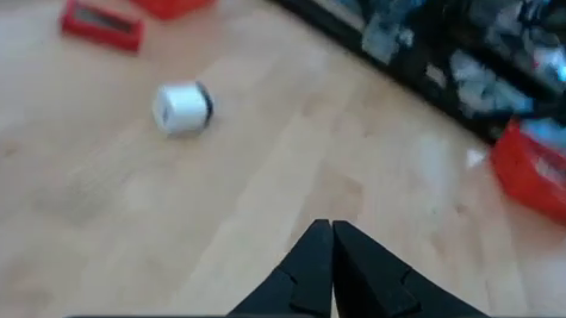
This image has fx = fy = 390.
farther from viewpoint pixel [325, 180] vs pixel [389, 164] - pixel [389, 164]
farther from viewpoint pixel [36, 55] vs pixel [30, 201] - pixel [36, 55]
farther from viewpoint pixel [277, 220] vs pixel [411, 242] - pixel [411, 242]
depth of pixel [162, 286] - 8.2 inches
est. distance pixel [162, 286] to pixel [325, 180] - 6.8 inches
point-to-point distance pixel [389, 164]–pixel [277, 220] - 7.0 inches
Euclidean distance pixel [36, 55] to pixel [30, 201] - 5.2 inches
